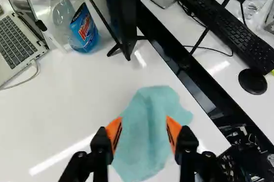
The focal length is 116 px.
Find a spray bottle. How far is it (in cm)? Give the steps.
Position in the image: (83, 30)
Edges: (52, 18), (88, 9)
Size in pixels = √((88 − 52)² + (18 − 9)²) = 37 px
True size ≈ 9.9 cm
Distance = focal length × true size / size in pixels = 116 × 9.9 / 37 = 31.0 cm
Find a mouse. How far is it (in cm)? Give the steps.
Position in the image: (252, 82)
Edges: (244, 69), (261, 94)
Size in pixels = √((261 − 244)² + (94 − 69)²) = 30 px
True size ≈ 8.9 cm
Distance = focal length × true size / size in pixels = 116 × 8.9 / 30 = 34.4 cm
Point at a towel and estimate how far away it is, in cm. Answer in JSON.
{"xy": [151, 105], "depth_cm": 31.7}
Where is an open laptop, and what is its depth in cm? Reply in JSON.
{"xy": [12, 43], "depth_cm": 40.4}
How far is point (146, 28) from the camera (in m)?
0.453
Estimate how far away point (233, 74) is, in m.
0.368
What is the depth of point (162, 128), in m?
0.303
